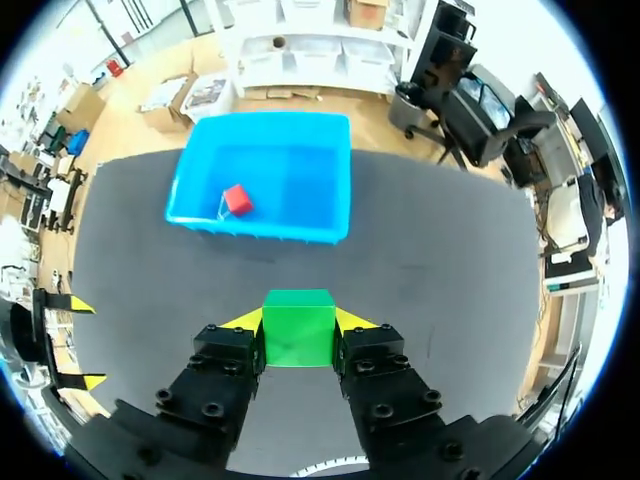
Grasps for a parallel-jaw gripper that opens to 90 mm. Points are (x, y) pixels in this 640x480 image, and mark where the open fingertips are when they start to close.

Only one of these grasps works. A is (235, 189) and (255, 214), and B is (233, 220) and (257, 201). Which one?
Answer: A

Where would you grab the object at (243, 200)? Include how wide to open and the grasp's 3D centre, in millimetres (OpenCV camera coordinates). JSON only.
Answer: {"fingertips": [[221, 210], [256, 187]], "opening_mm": 60, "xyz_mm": [-99, -50, 290]}

